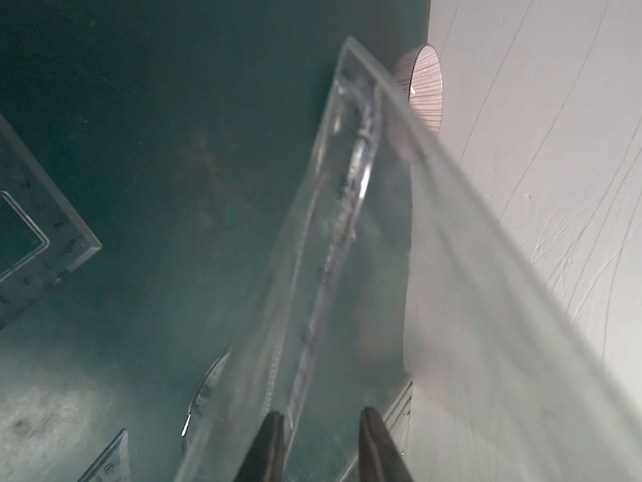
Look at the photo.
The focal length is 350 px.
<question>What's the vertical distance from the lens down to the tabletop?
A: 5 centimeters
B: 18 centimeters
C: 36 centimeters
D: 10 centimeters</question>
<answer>B</answer>
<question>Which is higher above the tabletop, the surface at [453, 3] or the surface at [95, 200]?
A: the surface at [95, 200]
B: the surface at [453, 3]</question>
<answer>B</answer>
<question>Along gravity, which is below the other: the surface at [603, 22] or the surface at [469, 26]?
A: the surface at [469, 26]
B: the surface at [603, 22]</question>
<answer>A</answer>
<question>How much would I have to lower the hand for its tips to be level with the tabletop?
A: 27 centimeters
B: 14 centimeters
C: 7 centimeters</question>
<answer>B</answer>
